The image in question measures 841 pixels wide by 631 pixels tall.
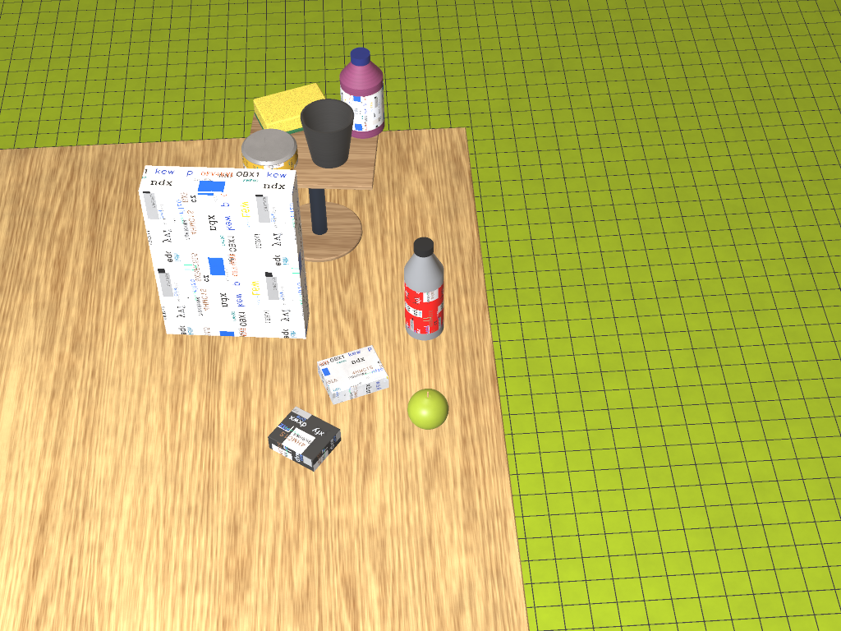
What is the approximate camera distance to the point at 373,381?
225.1 centimetres

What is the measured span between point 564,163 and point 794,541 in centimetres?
112.9

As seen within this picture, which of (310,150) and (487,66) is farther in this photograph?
(487,66)

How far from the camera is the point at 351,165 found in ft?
7.616

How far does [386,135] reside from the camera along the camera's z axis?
2675 millimetres

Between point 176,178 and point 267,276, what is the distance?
20.5cm

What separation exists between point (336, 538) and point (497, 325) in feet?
3.890

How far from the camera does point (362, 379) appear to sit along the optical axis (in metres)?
2.252

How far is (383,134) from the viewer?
8.781ft

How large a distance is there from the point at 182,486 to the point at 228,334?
292 mm

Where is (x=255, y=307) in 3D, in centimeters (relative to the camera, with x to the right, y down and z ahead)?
(-25.1, -1.2, 229.8)

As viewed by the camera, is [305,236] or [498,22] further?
[498,22]

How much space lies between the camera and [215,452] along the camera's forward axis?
2.195m

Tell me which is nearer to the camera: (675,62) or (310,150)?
(310,150)

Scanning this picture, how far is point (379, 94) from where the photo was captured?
2318mm

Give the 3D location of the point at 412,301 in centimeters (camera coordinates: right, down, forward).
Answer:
(-1.2, -2.2, 228.3)

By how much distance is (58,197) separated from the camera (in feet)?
8.438

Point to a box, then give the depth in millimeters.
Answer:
(305,439), 2174 millimeters
